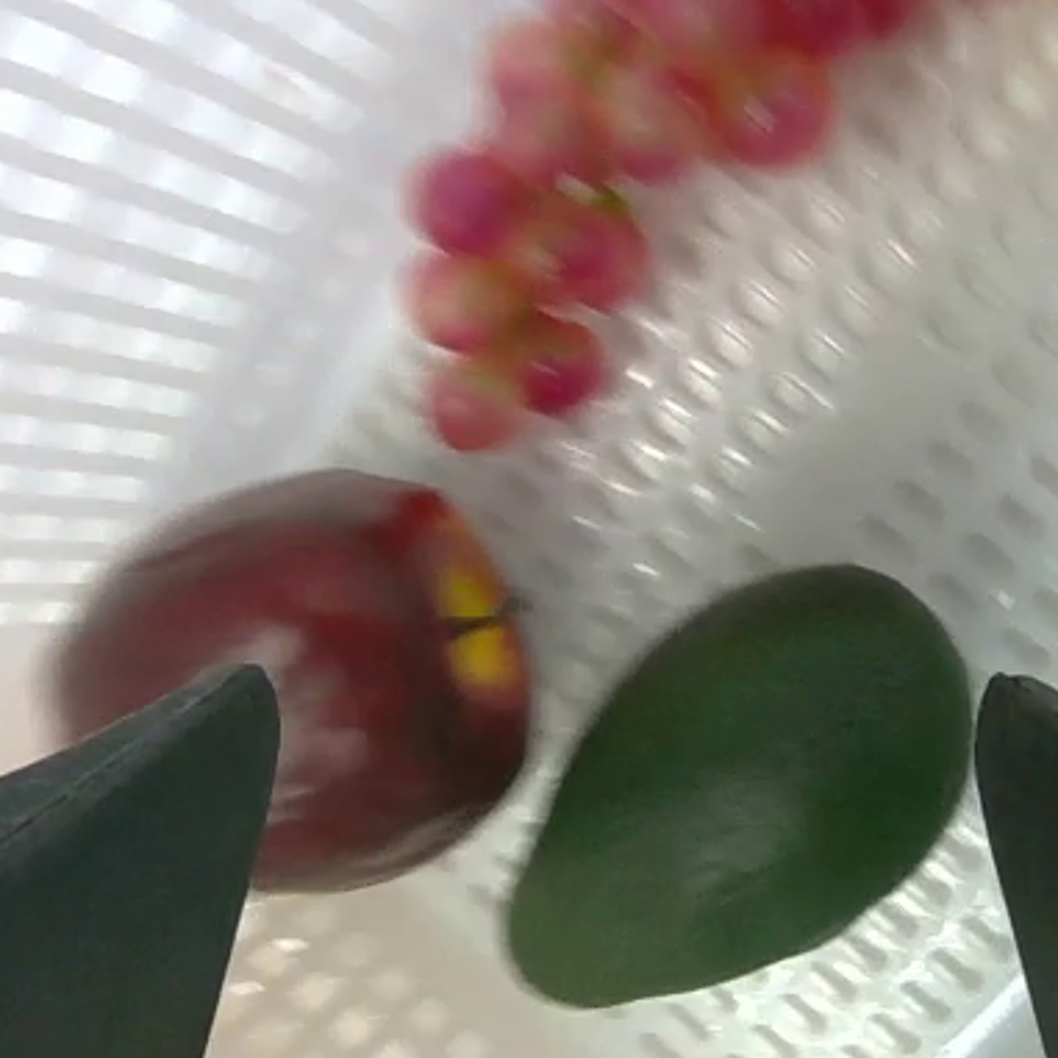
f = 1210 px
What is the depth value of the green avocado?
Its depth is about 18.8cm.
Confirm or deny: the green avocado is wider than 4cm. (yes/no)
Yes
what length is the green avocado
9.4cm or so.
